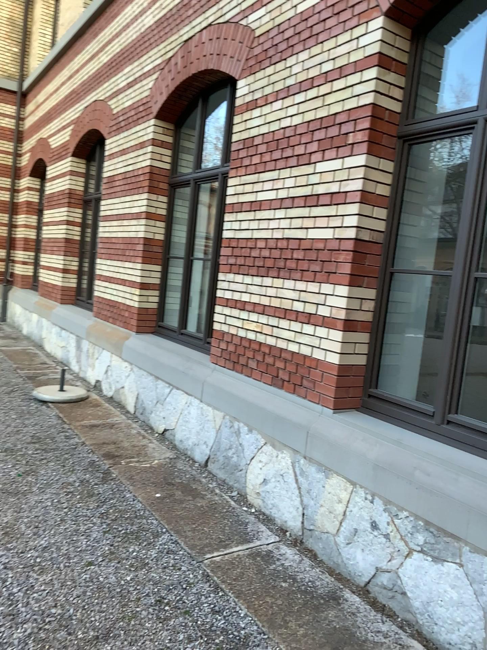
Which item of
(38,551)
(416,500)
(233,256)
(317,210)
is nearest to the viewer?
(416,500)

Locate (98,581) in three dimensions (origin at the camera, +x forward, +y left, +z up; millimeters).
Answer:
(2699, 722, -1323)

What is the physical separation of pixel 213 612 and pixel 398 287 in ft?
7.22

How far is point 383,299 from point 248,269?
1.11 m

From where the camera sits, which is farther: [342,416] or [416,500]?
[342,416]

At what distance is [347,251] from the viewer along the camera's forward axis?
10.8 ft

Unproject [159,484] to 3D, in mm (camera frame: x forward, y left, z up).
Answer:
(3916, 604, -1217)

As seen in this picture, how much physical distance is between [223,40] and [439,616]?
449 cm

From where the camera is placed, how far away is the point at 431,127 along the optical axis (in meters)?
3.07

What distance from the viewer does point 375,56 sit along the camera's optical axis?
3.17m

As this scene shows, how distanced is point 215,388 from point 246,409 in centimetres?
43

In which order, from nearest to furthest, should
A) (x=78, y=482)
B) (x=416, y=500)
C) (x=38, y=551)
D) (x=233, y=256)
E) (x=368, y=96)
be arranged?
1. (x=416, y=500)
2. (x=38, y=551)
3. (x=368, y=96)
4. (x=78, y=482)
5. (x=233, y=256)

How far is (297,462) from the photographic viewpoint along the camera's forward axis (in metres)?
3.41

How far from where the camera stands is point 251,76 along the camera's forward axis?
4246mm

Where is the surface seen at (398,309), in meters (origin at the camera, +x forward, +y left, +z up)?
(3.54, -1.03, 0.05)

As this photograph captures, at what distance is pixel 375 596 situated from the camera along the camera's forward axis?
2803 millimetres

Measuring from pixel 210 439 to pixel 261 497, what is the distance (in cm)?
79

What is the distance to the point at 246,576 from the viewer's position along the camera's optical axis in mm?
2840

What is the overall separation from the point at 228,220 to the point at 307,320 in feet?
4.19

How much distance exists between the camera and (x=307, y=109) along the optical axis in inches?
143

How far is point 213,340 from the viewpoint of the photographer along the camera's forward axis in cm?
448

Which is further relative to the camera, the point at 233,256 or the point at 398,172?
the point at 233,256

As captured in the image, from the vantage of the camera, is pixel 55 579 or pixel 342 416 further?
pixel 342 416
